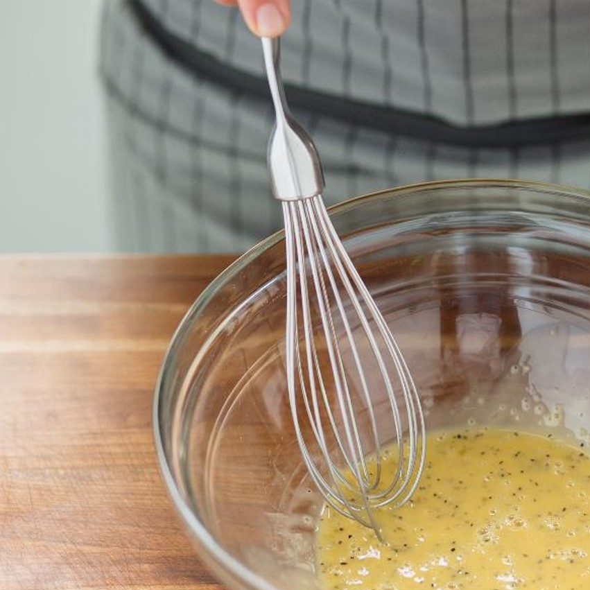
the depth at the whisk at pixel (336,343)?
A: 0.10 m
B: 0.39 m
C: 0.77 m
D: 0.20 m
C
